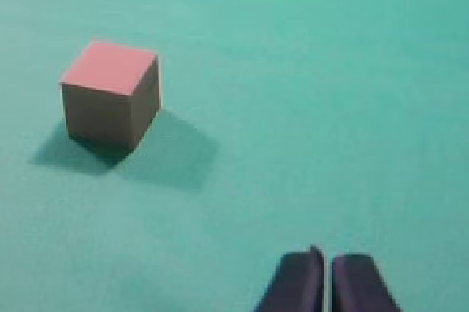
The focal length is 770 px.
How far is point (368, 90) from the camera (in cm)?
37.6
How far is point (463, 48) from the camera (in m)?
0.41
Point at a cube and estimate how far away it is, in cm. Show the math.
Pixel: (111, 89)
Edge pixels: (100, 142), (120, 44)
Apparent size = sqrt((120 - 100)**2 + (142 - 44)**2) = 100 px
Actual size ~ 4.4 cm
Distance from the camera = focal length * actual size / apparent size = 770 * 4.4 / 100 = 33.9 cm
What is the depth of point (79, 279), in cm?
27.8
